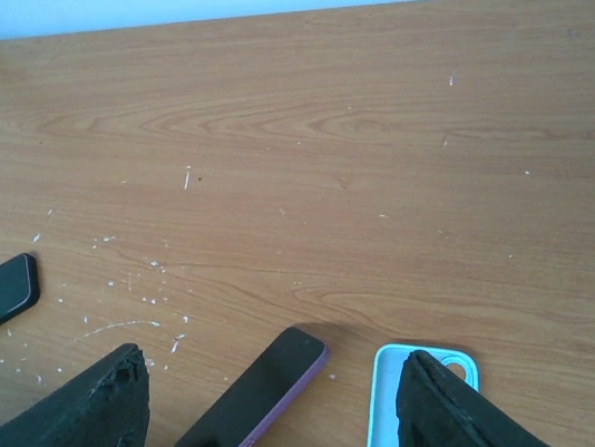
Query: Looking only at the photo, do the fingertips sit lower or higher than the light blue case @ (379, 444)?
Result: higher
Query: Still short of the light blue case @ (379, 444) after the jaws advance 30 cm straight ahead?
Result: no
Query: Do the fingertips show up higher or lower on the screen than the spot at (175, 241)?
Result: lower
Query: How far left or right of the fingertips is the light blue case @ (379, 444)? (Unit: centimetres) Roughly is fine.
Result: right 8 cm
